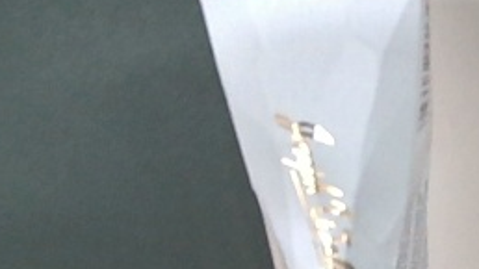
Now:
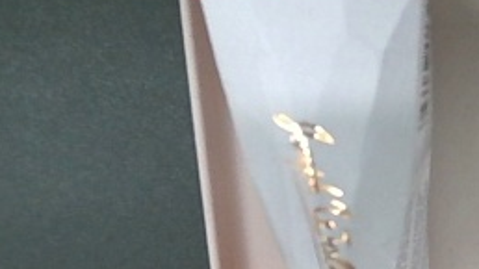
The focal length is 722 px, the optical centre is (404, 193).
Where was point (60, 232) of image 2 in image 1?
[129, 93]
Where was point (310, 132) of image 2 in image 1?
moved
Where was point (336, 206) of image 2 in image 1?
moved
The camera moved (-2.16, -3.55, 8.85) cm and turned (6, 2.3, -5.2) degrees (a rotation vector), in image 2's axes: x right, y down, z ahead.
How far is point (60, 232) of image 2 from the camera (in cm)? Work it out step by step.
Same point in image 1: (129, 93)
Lens distortion: small
Corrected for the turn = (129, 93) rotated by (-6, -2.3, 5.2) degrees = (105, 142)
Disparity in y = 142 - 232 = -90 px
Pixels from centre = 142 - 193 = -51 px
Depth = (focal length * move down - pixels from centre * move ahead) / disparity = (722 * (-3.55) - (-51) * 8.85) / (-90) = (-2563.1 - (-451.35)) / (-90) = -2111.75 / (-90) = 23.5 cm
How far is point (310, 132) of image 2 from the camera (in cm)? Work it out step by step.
Same point in image 1: it moved, so can't triangulate
Depth: about 12.1 cm
